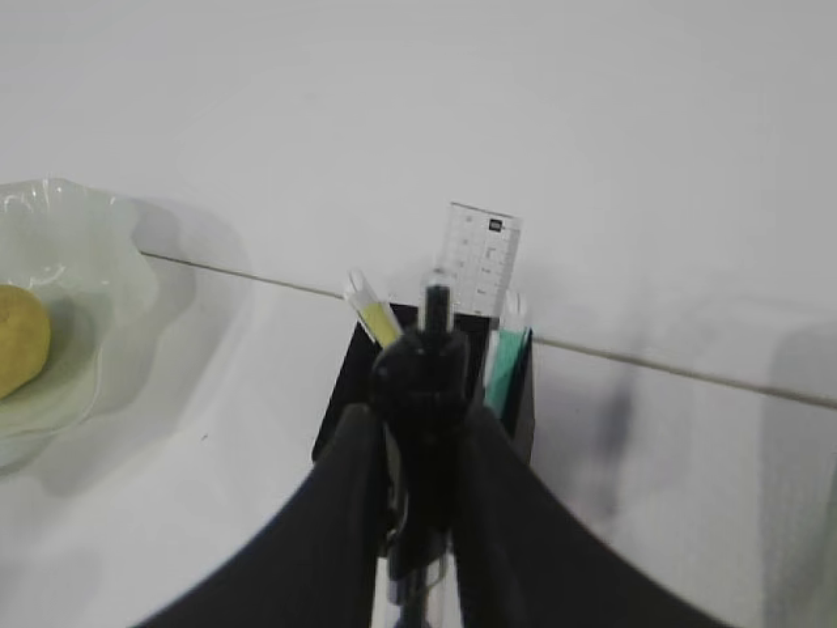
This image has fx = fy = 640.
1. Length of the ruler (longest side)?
roughly 0.044 meters
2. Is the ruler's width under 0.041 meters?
yes
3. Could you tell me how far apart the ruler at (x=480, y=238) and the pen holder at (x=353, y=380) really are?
roughly 0.079 meters
